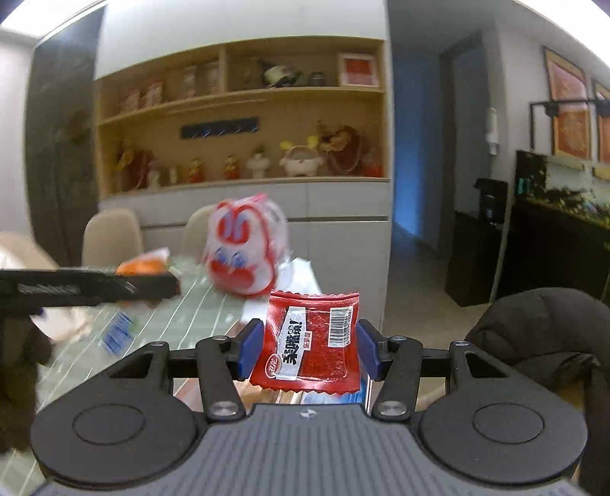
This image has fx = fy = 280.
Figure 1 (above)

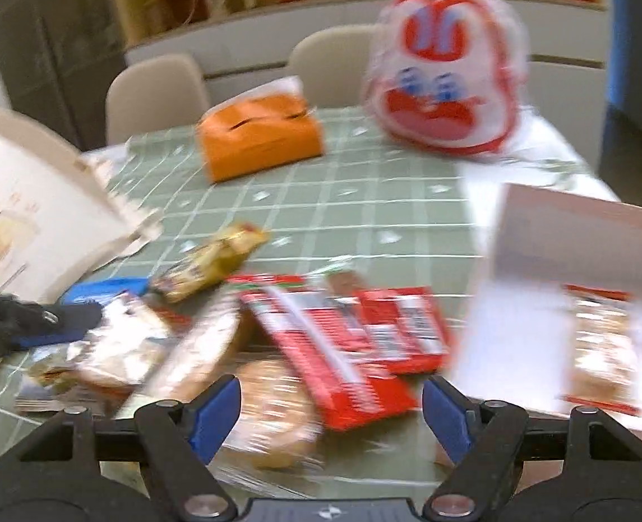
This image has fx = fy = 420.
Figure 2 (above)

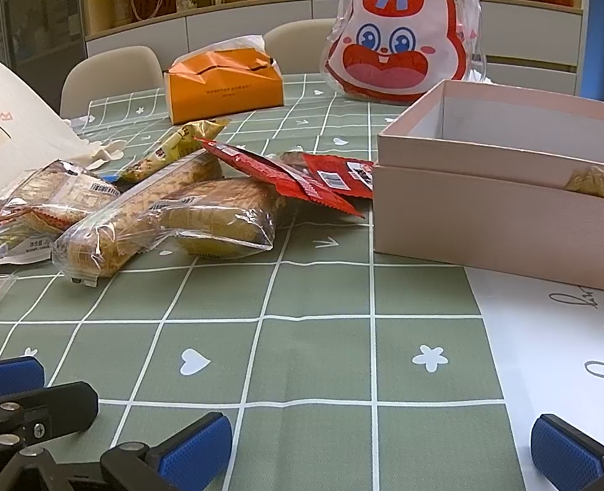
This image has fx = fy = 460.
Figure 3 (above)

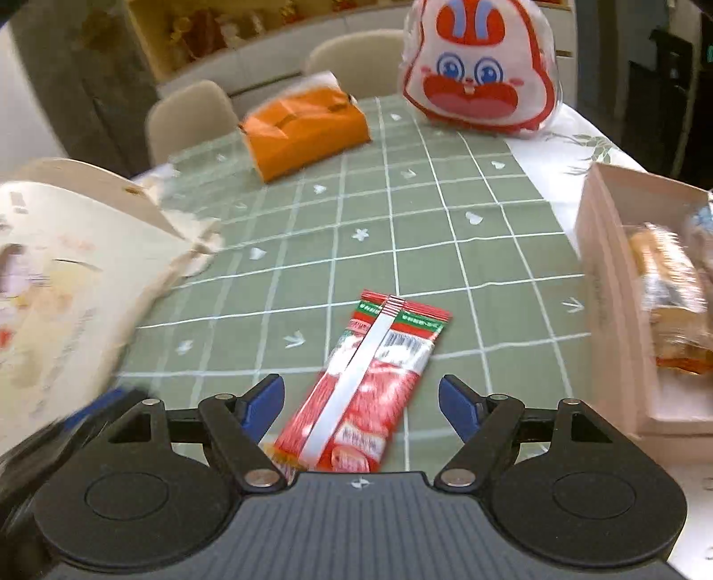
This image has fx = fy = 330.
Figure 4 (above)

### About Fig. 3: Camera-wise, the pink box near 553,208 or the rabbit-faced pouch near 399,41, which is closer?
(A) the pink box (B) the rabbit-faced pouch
A

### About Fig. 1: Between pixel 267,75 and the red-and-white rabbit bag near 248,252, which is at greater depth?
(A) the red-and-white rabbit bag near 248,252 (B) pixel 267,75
B

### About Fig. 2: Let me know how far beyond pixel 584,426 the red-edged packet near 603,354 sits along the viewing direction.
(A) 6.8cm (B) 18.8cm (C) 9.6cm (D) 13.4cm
D

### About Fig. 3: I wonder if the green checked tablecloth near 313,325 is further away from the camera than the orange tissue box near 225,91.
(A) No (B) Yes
A

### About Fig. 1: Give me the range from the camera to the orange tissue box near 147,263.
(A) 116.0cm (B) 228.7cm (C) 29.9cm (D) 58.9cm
D

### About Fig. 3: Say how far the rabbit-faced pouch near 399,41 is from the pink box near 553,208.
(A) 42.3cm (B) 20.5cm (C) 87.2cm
A

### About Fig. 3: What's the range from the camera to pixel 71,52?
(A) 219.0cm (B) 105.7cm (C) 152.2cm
C

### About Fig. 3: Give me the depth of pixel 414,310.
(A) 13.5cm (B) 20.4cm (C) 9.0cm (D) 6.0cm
B

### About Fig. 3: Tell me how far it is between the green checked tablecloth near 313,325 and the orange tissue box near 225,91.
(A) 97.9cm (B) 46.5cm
B

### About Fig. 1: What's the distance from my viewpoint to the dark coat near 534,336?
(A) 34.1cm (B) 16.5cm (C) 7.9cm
A

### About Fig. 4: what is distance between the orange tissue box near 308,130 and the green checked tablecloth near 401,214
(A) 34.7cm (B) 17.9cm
B

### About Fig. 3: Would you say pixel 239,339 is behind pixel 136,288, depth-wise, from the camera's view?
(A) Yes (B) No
B

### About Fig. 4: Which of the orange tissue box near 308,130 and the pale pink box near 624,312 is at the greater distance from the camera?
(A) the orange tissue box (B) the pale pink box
A

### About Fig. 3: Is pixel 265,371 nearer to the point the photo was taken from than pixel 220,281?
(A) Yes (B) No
A

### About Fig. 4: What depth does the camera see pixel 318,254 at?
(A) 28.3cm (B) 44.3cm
A

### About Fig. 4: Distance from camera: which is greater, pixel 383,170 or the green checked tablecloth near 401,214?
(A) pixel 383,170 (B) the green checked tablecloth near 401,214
A

